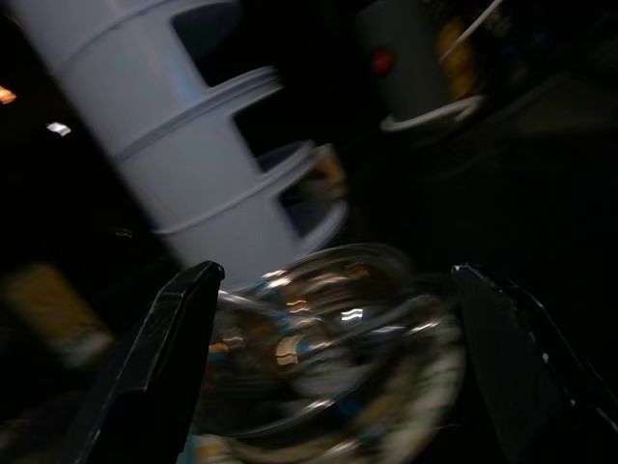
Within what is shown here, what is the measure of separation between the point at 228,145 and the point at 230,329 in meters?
0.219

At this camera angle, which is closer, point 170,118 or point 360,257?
point 360,257

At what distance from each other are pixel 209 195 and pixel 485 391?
385mm

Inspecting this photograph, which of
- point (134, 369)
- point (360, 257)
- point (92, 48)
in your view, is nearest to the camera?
point (134, 369)

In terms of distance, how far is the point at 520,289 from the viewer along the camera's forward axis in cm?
8.2

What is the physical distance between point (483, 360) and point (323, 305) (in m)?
0.200

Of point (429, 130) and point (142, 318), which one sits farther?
point (429, 130)

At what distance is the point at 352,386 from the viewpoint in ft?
0.696

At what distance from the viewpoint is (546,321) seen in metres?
0.074

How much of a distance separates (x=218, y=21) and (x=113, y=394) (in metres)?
0.499

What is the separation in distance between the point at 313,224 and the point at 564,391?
47.4 cm

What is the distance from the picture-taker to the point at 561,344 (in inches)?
2.74

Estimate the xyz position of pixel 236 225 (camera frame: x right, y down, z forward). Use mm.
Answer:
(-86, -4, 445)

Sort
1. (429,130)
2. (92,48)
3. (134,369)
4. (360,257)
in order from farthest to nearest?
(429,130) → (92,48) → (360,257) → (134,369)

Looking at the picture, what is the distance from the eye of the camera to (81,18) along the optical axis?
391mm

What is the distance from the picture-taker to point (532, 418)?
7.1cm

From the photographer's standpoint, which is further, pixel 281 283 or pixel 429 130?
pixel 429 130

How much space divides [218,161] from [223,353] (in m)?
0.225

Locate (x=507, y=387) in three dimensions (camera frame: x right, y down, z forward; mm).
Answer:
(40, 32, 79)

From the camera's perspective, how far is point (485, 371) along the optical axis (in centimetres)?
8.8

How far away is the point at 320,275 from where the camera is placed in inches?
11.64

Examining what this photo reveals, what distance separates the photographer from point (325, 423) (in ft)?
0.666

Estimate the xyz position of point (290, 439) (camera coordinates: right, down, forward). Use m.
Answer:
(-0.012, 0.110, 0.205)
